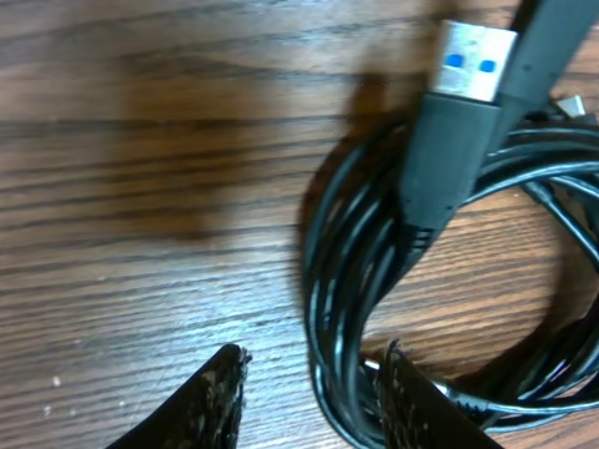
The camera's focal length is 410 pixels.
Calculate the distance from the spot at pixel (9, 97) to the spot at pixel (384, 171). Give it in cm. No need to be exact. Say it as you would aloud.
Nine centimetres
What's nearer the camera in this picture, the spot at pixel (290, 154) or the spot at pixel (439, 297)?
The spot at pixel (290, 154)
Is the spot at pixel (41, 381) in front of the spot at pixel (9, 97), as seen from the camera? (Y/N)
N
How far apart are the spot at pixel (290, 154) and the spot at pixel (41, 381) in real space, point to point? Give it in cm. No need to be exact. Say it as you would aloud.
Ten centimetres
Please tell me the depth of the spot at pixel (147, 110) as seen from the camera. Give it in cm. No need to be exact. Say it as you would aloud.
Ten centimetres
What's the camera's distance to the spot at pixel (384, 171)? Give it in cm. No need to be exact. Say it as you would aloud.
Eleven centimetres
